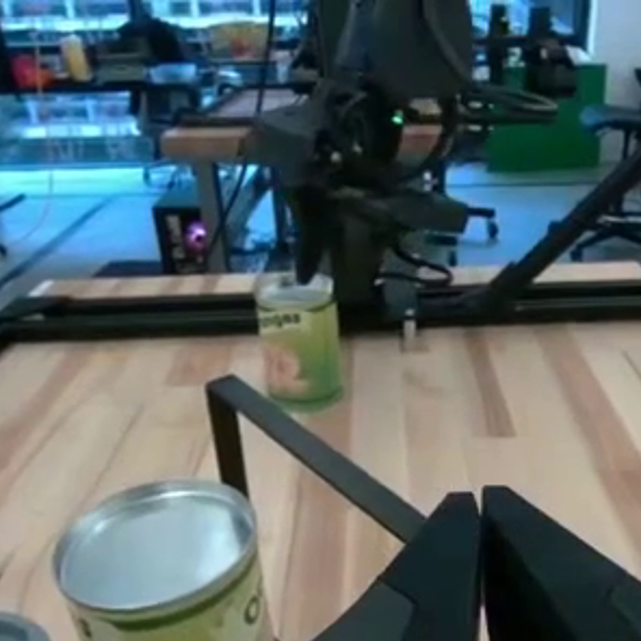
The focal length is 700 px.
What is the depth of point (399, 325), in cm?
74.3
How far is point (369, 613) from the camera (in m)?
0.066
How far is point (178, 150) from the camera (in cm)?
191.1
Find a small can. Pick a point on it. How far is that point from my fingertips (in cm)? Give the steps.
Where the fingertips would meet: pixel (474, 519), depth ≈ 11.0 cm
Small can: pixel (154, 561), depth ≈ 23.2 cm
Ahead = object depth − fingertip depth = 23.2 − 11.0 = 12.2 cm
Right of the fingertips ≈ -9.5 cm
Down from the fingertips ≈ 3.6 cm
Total distance = √(ahead² + right² + down²) = √(12.2² + (-9.5)² + 3.6²) = 15.9 cm
